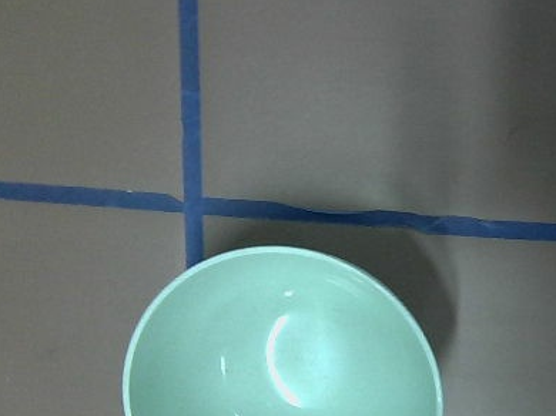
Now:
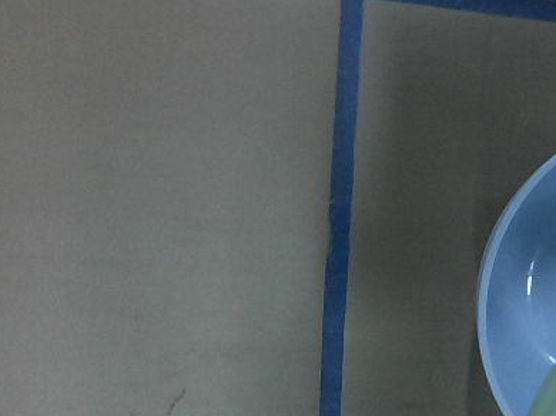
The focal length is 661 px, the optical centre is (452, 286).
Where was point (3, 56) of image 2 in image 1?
out of view
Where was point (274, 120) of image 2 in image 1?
out of view
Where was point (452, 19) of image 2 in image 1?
out of view
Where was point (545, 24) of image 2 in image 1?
out of view
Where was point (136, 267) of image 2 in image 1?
[492, 8]
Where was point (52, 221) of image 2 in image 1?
out of view
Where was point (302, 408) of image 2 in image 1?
out of view
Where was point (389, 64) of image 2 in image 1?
out of view
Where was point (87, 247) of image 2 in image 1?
out of view
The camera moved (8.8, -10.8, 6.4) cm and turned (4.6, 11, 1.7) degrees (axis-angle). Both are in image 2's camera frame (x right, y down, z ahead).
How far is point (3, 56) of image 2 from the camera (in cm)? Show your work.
Same point in image 1: out of view, so can't triangulate
Estimated depth ≈ 26.7 cm
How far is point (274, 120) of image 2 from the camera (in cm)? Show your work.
Same point in image 1: out of view, so can't triangulate
Estimated depth ≈ 29.2 cm
